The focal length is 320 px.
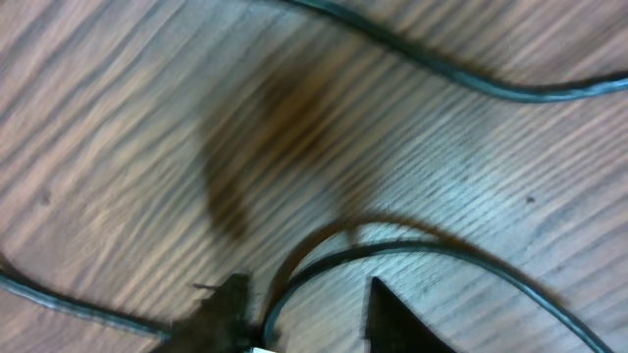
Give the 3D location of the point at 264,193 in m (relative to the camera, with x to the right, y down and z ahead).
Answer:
(-0.015, 0.006, 0.104)

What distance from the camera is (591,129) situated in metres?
0.093

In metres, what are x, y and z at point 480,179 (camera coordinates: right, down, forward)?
(0.053, 0.002, 0.100)

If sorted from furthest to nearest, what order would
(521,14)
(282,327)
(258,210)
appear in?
(282,327)
(258,210)
(521,14)

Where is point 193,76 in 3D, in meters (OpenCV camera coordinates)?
(-0.033, -0.028, 0.090)

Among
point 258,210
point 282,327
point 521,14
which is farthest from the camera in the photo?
point 282,327

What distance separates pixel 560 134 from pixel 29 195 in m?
0.171

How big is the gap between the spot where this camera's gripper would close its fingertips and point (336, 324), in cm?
4.0

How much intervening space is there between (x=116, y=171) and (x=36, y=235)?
43mm

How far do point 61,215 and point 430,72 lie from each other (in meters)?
0.129

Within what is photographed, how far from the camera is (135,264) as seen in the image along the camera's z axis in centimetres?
11.7

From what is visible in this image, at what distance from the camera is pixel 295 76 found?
0.089 meters

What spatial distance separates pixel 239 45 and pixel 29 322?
142 millimetres

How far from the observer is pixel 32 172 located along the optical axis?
0.103 meters

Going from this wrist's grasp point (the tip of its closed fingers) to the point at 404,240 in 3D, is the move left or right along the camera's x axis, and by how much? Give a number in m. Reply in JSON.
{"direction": "right", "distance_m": 0.032}

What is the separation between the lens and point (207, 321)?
0.211 ft

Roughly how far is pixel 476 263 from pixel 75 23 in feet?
0.474

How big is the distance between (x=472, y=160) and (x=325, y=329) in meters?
0.085

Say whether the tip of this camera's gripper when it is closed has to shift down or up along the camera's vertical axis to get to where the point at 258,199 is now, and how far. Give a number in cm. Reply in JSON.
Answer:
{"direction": "up", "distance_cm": 2.7}

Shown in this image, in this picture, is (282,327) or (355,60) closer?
(355,60)

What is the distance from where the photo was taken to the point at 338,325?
4.95 inches

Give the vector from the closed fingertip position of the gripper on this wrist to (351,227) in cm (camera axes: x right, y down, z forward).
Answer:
(1.4, -1.7, 1.3)

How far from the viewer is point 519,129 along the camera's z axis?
93mm

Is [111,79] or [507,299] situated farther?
[507,299]

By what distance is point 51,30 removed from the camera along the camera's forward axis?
0.086 m

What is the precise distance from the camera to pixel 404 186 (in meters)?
0.102
